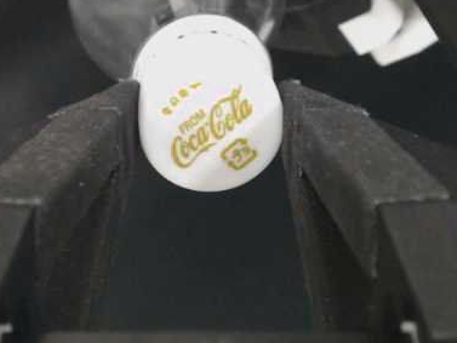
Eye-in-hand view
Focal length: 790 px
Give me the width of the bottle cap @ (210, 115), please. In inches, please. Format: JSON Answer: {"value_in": 1.1}
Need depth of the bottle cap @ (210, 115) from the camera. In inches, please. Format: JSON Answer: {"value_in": 6.1}
